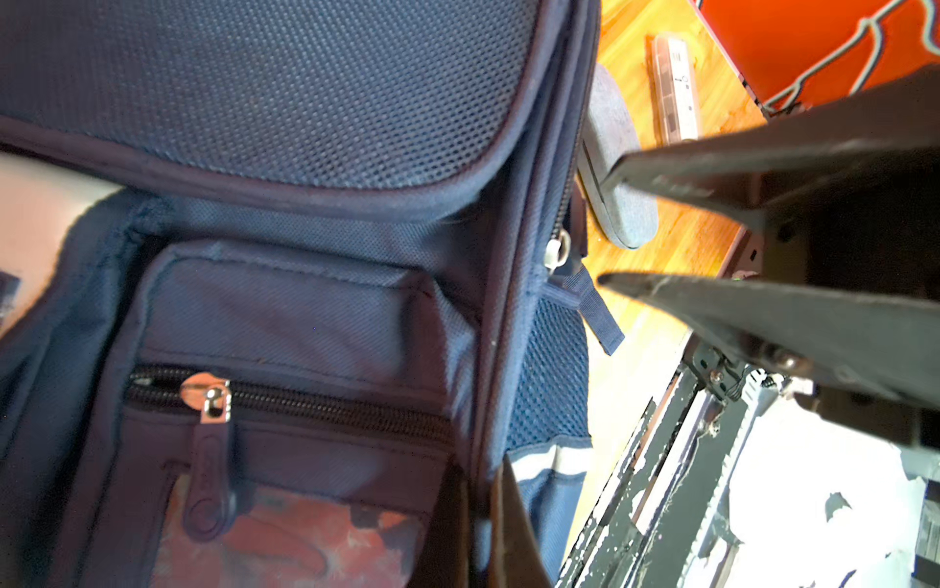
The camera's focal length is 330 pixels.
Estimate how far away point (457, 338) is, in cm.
9.5
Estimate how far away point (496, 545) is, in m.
0.065
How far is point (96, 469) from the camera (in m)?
0.096
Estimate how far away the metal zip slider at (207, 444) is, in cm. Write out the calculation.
True span ≈ 4.7 cm
Edges: (206, 372), (209, 540)
Apparent span = sqrt((209 - 206)^2 + (540 - 372)^2) = 168 px
Distance = focal length * true span / apparent span = 330 * 4.7 / 168 = 9.2 cm
